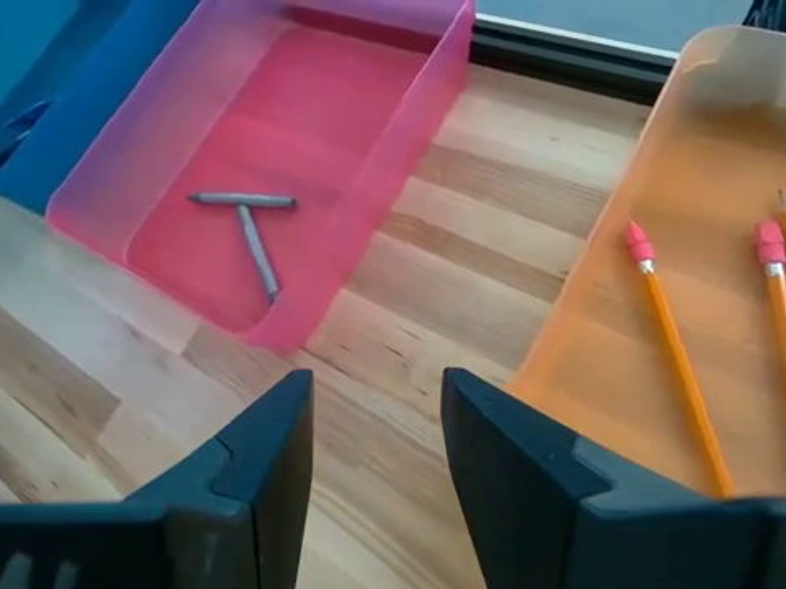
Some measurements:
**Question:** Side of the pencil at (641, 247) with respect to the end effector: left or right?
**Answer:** Right

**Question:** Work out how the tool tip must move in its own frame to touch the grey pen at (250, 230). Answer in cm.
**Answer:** 6.6 cm to the left, 2.8 cm down, 26.0 cm forward

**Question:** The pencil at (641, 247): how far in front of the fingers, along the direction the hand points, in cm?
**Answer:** 18.1 cm

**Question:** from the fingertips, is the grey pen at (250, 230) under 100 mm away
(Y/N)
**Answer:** N

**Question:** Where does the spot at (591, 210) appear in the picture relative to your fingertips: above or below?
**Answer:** Above

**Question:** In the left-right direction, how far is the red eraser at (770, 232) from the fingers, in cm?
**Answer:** 21.4 cm to the right

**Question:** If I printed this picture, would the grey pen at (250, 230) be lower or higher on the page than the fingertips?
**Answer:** Higher

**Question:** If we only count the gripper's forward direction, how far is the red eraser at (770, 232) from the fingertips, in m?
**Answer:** 0.172 m

